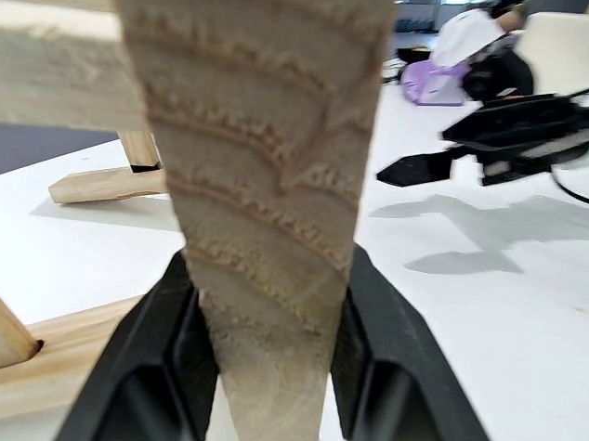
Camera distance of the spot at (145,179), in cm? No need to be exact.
30 cm
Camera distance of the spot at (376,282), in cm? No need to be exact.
6 cm
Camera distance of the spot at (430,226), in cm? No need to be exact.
29 cm
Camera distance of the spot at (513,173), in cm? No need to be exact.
24 cm
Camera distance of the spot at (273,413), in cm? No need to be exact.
8 cm
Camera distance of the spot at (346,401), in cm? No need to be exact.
6 cm
